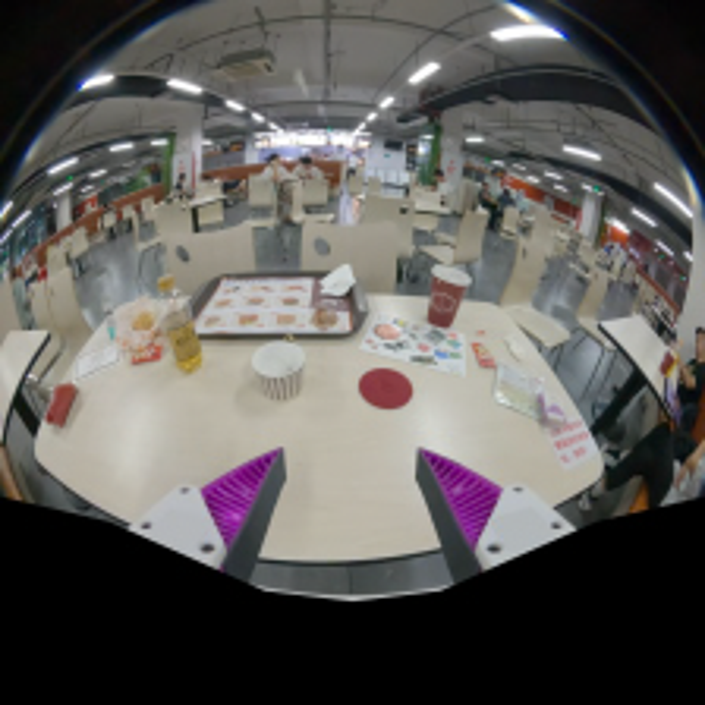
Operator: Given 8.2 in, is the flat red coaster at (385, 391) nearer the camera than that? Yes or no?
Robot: no
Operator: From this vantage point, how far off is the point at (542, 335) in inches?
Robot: 52.2 in
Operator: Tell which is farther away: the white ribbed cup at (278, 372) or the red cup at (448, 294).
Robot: the red cup
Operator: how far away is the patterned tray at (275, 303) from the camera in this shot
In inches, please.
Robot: 25.3 in
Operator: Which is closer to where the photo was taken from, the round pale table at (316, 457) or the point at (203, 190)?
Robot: the round pale table at (316, 457)
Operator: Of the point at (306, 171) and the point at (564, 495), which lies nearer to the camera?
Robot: the point at (564, 495)
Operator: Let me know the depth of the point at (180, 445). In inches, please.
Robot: 13.1 in
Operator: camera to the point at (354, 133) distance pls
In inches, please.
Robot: 222.3 in
